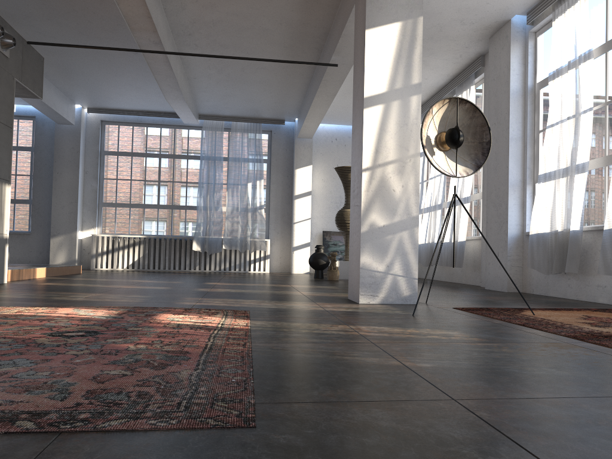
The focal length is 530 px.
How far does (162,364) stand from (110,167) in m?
12.4

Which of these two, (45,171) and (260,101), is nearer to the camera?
(260,101)

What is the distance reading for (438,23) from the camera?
7.91 m

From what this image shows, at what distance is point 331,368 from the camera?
211 cm

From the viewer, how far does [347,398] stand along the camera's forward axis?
167 cm

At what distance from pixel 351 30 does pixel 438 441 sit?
6.64 m

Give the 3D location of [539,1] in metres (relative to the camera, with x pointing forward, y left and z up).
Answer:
(7.16, -2.85, 3.24)

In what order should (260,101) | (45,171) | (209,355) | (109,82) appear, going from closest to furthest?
1. (209,355)
2. (109,82)
3. (260,101)
4. (45,171)

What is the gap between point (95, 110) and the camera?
13.0 meters

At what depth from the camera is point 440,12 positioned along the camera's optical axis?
7540 millimetres

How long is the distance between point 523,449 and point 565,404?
0.49m

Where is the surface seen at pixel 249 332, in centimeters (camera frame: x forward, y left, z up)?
(303, 45, -52)

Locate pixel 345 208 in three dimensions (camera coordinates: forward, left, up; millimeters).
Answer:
(10934, -355, 677)

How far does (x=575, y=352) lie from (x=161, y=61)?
7740 millimetres

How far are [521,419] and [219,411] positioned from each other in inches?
33.6

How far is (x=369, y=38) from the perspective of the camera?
522 cm

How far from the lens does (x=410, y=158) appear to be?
5.25 m

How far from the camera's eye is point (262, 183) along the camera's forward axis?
13.6m

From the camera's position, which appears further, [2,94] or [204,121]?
[204,121]

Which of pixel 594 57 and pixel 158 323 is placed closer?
pixel 158 323

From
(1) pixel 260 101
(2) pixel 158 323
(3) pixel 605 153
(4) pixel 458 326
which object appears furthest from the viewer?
(1) pixel 260 101

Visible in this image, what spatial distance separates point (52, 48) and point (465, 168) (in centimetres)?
796

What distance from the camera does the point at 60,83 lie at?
1116 centimetres
